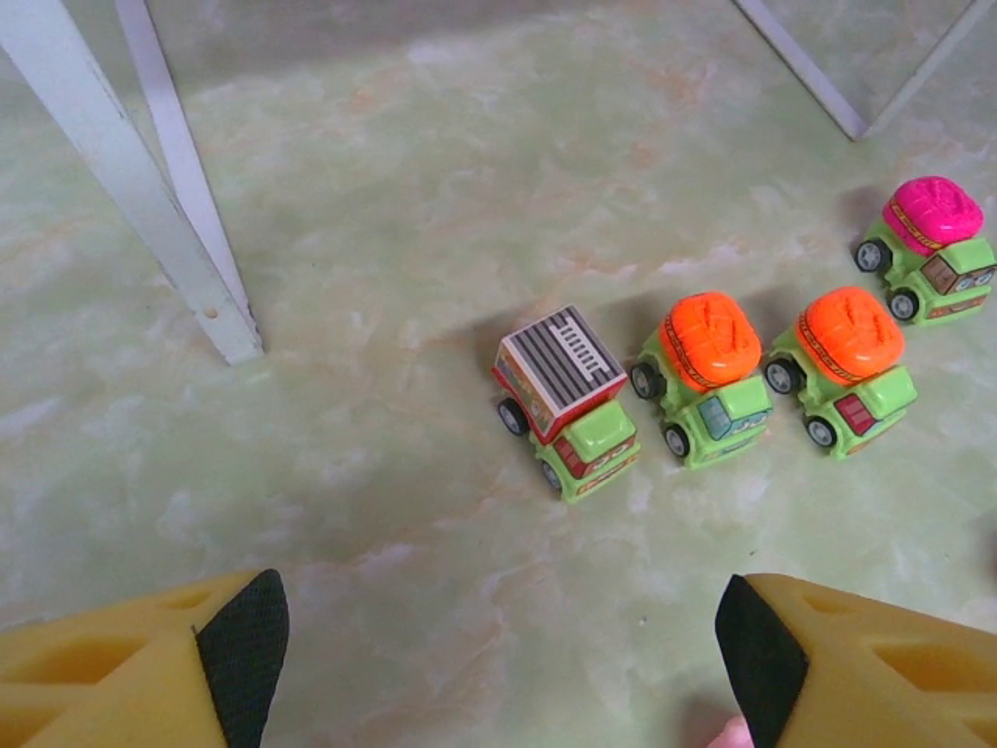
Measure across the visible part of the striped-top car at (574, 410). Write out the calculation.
True size ~ 5.5 cm
Endpoints: (516, 332), (620, 472)
Apparent size = sqrt((620 - 516)**2 + (472 - 332)**2) = 174 px
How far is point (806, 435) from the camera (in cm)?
21.4
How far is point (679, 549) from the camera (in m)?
0.193
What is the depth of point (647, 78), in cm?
28.3
